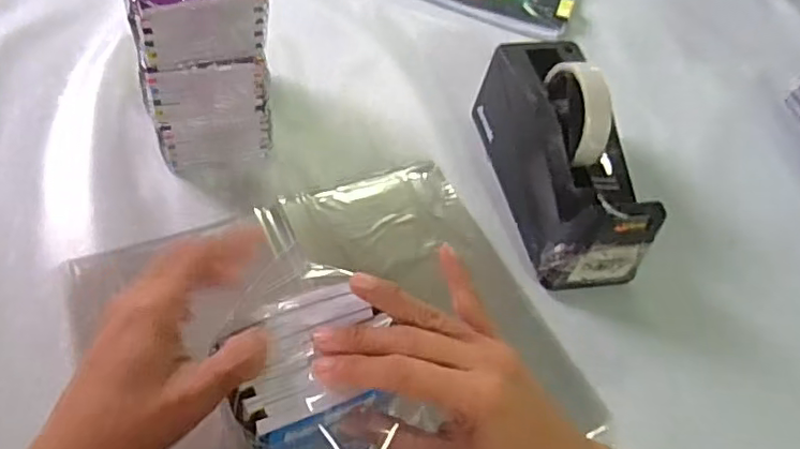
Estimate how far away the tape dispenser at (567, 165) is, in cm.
51.0
